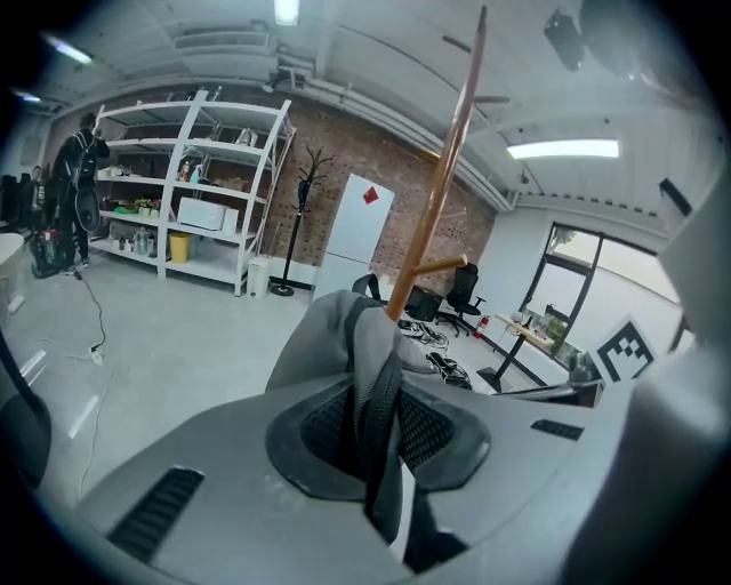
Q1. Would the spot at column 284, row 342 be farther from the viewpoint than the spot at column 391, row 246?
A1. nope

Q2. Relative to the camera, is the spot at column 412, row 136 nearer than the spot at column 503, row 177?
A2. yep

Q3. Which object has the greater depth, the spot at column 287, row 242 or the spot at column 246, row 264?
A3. spot at column 287, row 242

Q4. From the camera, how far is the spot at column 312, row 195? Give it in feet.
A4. 6.2

